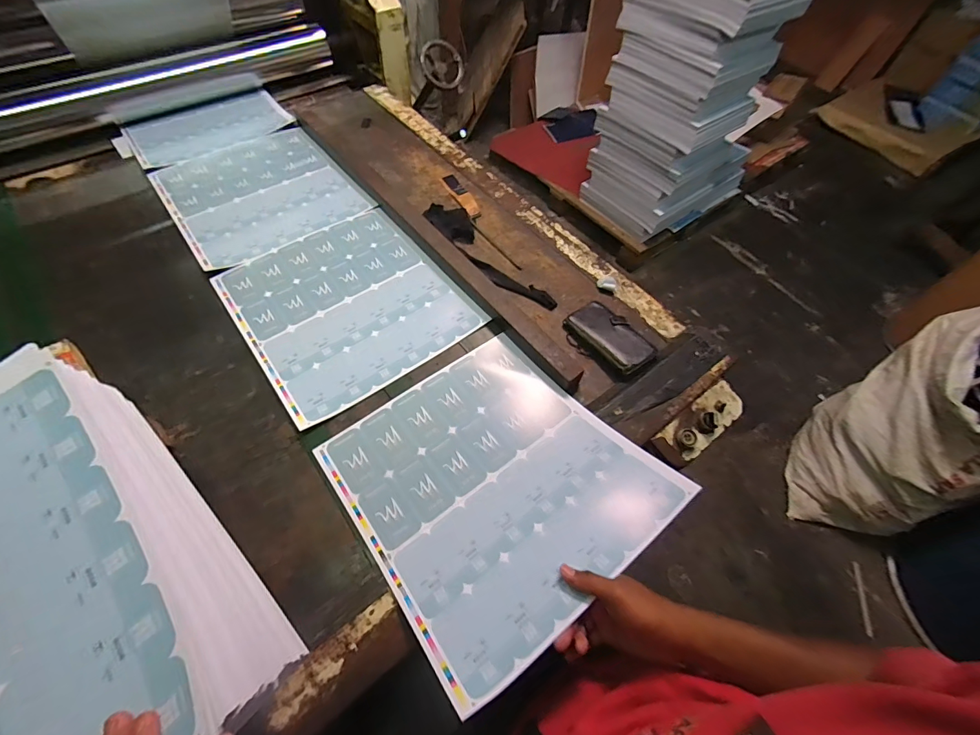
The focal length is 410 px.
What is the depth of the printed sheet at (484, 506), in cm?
55.9
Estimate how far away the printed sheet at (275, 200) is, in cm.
90.9
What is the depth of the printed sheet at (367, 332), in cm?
75.5
